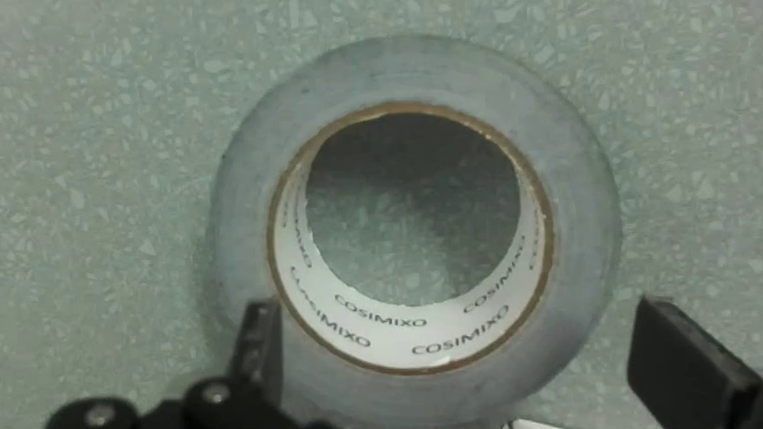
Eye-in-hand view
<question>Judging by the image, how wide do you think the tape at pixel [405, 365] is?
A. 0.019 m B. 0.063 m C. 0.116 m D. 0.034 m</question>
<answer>C</answer>
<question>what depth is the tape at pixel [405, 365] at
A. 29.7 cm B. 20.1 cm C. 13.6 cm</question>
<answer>B</answer>
